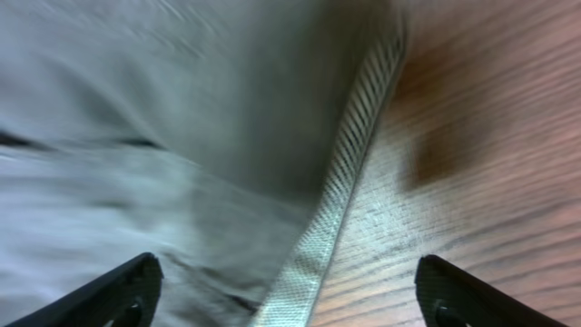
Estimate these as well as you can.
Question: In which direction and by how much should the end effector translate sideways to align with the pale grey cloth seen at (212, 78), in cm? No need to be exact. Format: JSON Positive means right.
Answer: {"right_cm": -3}

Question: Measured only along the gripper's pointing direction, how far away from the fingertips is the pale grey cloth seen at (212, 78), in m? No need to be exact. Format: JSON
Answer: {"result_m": 0.04}

